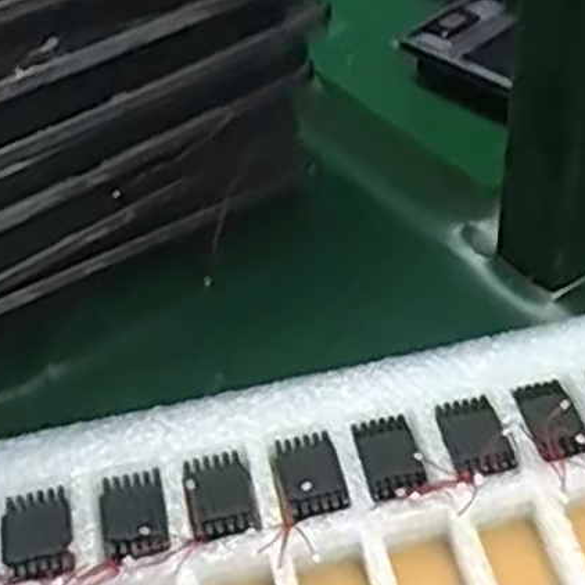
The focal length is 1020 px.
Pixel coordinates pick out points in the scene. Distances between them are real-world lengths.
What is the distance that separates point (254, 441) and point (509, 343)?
0.119 m

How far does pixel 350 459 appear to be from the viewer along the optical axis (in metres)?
0.405

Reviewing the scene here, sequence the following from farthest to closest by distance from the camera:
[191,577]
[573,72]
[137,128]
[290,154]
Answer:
[290,154] → [137,128] → [573,72] → [191,577]

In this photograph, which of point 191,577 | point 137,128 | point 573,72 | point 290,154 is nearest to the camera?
point 191,577

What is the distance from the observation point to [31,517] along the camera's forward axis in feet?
1.314

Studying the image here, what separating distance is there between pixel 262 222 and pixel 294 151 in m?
0.041

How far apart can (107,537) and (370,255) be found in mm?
265

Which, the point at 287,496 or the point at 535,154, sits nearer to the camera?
the point at 287,496

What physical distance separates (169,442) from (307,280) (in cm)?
18.9

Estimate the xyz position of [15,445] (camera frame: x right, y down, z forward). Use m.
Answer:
(-0.112, 0.063, 0.427)

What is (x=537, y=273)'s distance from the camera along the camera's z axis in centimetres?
47.7

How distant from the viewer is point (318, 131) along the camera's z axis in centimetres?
53.9

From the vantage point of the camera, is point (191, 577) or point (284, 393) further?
point (284, 393)

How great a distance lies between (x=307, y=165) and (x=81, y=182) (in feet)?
0.437

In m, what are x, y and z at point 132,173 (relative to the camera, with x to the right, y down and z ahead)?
(-0.072, -0.053, 0.477)

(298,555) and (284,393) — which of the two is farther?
(284,393)

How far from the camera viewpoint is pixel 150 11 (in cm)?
43.5

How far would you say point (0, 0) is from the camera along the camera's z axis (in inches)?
15.49

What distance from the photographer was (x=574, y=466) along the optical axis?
1.274 ft

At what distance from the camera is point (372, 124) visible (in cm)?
55.7

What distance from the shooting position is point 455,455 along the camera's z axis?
39.8cm

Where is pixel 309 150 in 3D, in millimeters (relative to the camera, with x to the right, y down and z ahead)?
(10, -74, 542)

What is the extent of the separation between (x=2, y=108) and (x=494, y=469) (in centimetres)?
24.1
